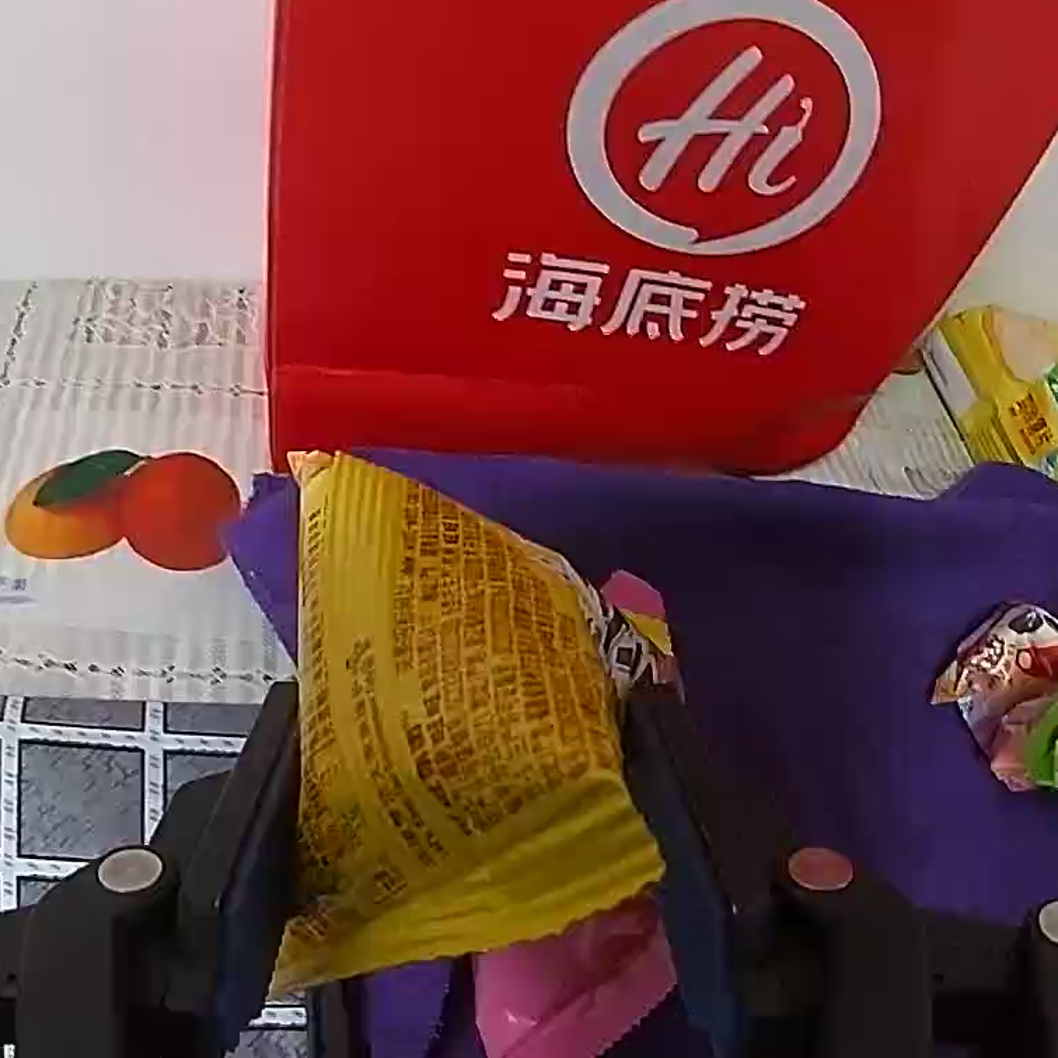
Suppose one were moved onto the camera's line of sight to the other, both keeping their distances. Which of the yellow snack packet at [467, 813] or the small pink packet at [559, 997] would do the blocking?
the yellow snack packet
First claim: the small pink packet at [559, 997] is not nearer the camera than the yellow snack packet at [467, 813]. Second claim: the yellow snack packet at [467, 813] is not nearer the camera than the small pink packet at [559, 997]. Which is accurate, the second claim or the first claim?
the first claim
